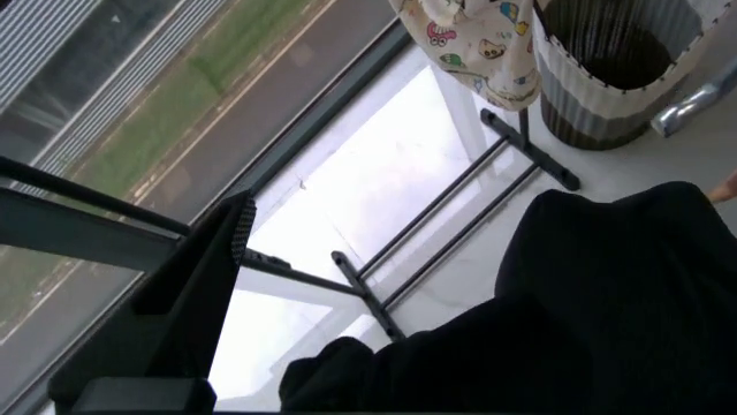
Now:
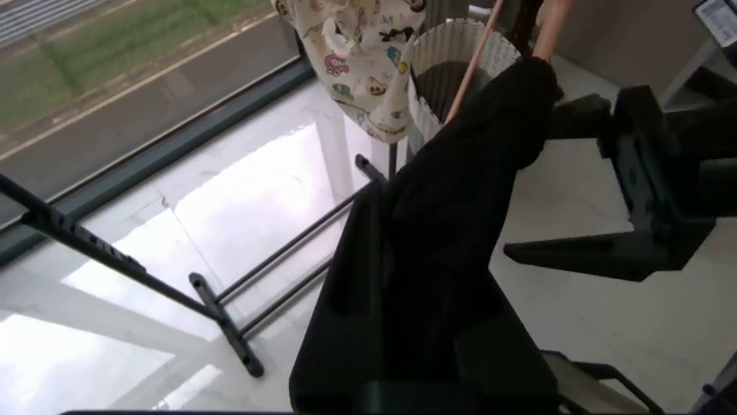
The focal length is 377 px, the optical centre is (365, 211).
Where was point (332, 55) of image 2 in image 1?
[433, 24]
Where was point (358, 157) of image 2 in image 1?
[484, 111]
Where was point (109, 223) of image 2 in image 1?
[262, 209]
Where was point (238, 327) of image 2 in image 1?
[380, 300]
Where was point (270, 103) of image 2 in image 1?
[384, 67]
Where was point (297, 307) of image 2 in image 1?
[434, 279]
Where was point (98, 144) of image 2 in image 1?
[243, 141]
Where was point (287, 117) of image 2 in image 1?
[403, 79]
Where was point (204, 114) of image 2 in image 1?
[324, 94]
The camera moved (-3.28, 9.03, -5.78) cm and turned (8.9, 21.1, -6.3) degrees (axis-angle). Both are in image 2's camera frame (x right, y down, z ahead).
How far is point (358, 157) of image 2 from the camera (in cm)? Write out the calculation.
Same point in image 1: (484, 111)
Lens distortion: small
With the camera's turn undone = (484, 111) rotated by (-8.9, -21.1, 6.3) degrees = (347, 181)
Shift in y = 181 - 157 = 24 px
Pixels from centre = 181 - 211 = -30 px
Depth = (focal length * move down - pixels from centre * move ahead) / shift = (377 * 9.03 - (-30) * (-5.78)) / 24 = (3404.31 - 173.4) / 24 = 3230.91 / 24 = 134.6 cm
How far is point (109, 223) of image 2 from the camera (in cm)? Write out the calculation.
Same point in image 1: (262, 209)
Lens distortion: small
With the camera's turn undone = (262, 209) rotated by (-8.9, -21.1, 6.3) degrees = (83, 252)
Shift in y = 252 - 223 = 29 px
Pixels from centre = 252 - 211 = 41 px
Depth = (focal length * move down - pixels from centre * move ahead) / shift = (377 * 9.03 - 41 * (-5.78)) / 29 = (3404.31 - (-236.98)) / 29 = 3641.29 / 29 = 125.6 cm
